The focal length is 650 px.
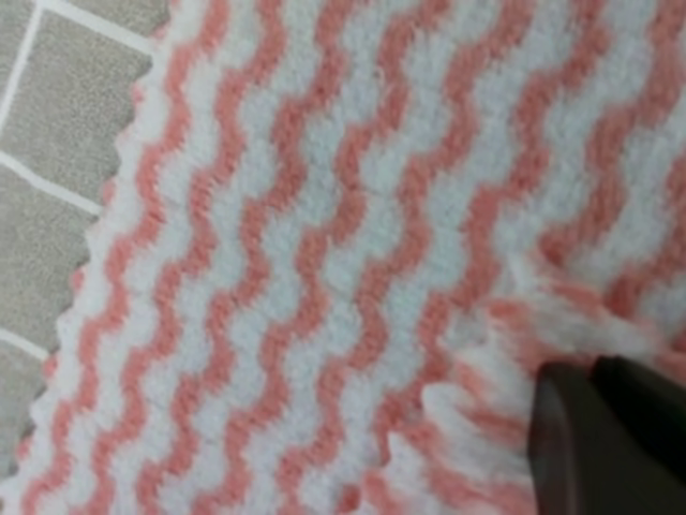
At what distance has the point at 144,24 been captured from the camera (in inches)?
5.80

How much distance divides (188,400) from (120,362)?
0.02 metres

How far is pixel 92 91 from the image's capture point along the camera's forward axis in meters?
0.15

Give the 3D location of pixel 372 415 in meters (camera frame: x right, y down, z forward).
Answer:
(0.009, 0.029, 0.135)

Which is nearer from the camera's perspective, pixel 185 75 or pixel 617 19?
pixel 617 19

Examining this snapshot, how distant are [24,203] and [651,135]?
0.14m

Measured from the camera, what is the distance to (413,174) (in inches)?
5.06

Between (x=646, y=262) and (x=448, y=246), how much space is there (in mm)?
35

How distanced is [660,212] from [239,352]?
8.8 centimetres

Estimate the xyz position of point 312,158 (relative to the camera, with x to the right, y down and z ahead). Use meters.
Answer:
(-0.004, -0.025, 0.135)

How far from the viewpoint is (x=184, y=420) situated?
0.488 ft

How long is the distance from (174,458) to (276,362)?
0.04 metres

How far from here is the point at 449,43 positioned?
12.5 centimetres

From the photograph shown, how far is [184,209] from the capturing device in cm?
14.5

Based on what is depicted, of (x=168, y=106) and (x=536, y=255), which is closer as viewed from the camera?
(x=536, y=255)

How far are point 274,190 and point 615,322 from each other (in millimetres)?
71

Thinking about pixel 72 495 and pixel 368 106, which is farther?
pixel 72 495

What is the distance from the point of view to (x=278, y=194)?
0.451 feet

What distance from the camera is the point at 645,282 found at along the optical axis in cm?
11.7

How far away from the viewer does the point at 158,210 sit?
0.484 feet

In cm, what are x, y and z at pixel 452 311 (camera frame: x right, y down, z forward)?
(2.4, 0.7, 12.8)
